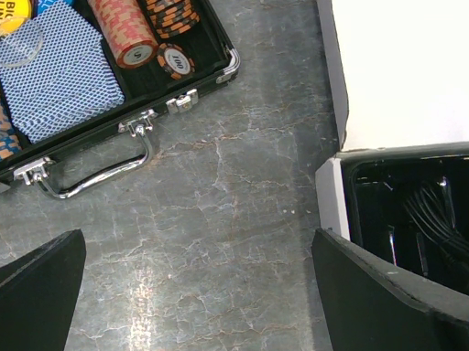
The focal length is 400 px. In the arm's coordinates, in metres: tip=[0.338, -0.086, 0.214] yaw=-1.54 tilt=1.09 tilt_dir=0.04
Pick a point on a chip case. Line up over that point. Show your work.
Chip case: at (111, 128)
Going straight down, the gripper lands at: (206, 261)
Error right in the image ≈ -0.079 m
Error up in the image ≈ 0.107 m
Image right, in the arm's axes = (cos(yaw), sin(yaw)) = (cos(-1.54), sin(-1.54)) = (0.031, -1.000)
Image up, in the arm's axes = (-sin(yaw), cos(yaw)) = (1.000, 0.031)
Move = error right × image right + error up × image up = -0.079 × (0.031, -1.000) + 0.107 × (1.000, 0.031) = (0.105, 0.082) m
New position = tip + move = (0.338, -0.086) + (0.105, 0.082) = (0.443, -0.004) m
Length of the move = √(0.105² + 0.082²) = 0.133 m
Lined up before the move (within 0.02 m)? 0.133 ≥ 0.02, so no
